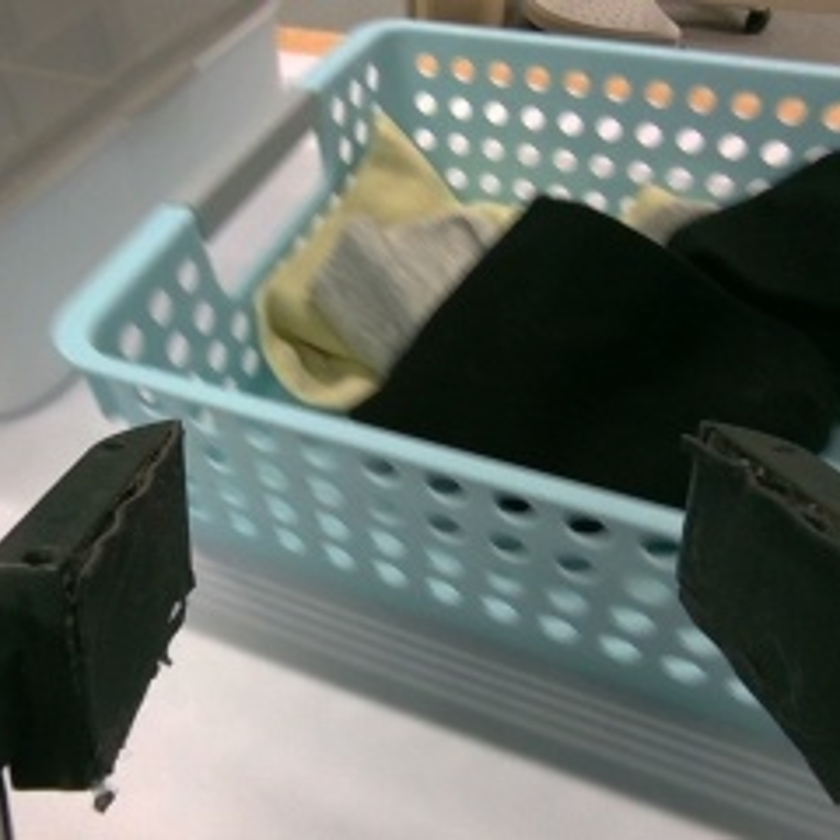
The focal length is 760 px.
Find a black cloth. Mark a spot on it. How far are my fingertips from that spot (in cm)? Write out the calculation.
Where the fingertips would meet: at (428, 464), depth ≈ 11.2 cm
Black cloth: at (586, 348), depth ≈ 19.8 cm
Forward = object depth − fingertip depth = 19.8 − 11.2 = 8.6 cm
Right of the fingertips ≈ 4.8 cm
Down from the fingertips ≈ -2.5 cm
Total distance = √(forward² + right² + down²) = √(8.6² + 4.8² + (-2.5)²) = 10.2 cm
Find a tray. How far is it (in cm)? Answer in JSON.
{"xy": [526, 558], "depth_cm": 16.9}
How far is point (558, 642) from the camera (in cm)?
19.1
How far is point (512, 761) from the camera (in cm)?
18.8
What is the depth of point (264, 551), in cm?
22.2
